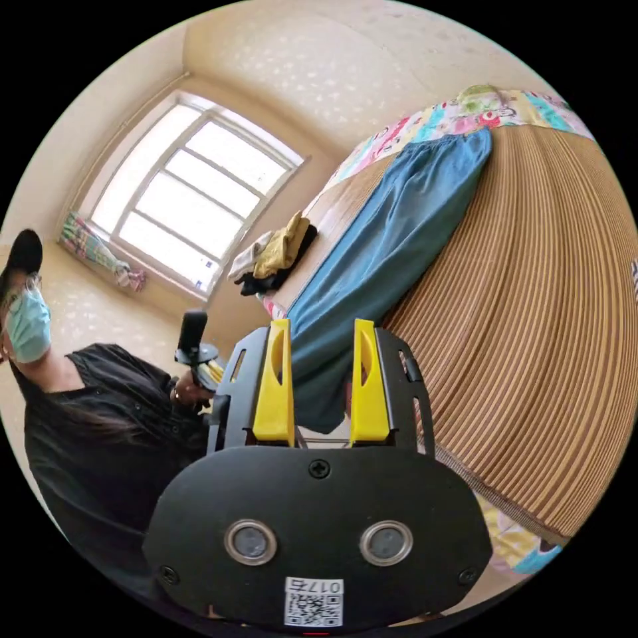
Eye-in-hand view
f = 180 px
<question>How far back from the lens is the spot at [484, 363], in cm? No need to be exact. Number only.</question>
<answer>14</answer>
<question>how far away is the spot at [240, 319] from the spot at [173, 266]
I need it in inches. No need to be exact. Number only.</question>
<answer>35</answer>
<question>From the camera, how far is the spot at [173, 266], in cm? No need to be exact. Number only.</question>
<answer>145</answer>
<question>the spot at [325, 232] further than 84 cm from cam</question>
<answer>no</answer>
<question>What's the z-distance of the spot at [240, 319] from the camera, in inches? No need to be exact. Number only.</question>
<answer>72</answer>
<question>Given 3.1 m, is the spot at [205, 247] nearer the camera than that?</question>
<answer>yes</answer>
